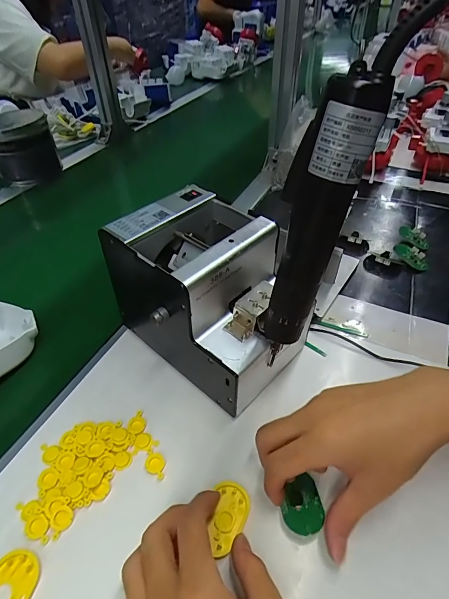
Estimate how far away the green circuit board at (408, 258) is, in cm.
54.0
